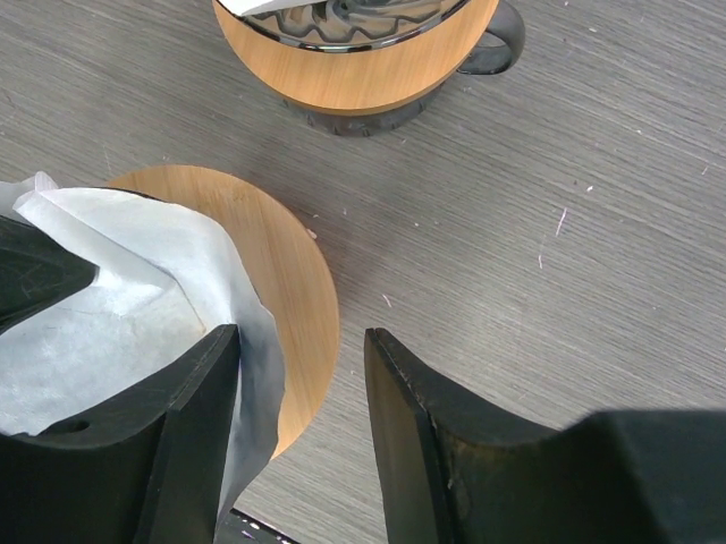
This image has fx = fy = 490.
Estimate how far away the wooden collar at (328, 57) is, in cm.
19.9
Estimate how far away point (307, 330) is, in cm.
17.6
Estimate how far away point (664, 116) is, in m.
0.282
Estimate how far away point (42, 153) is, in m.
0.331
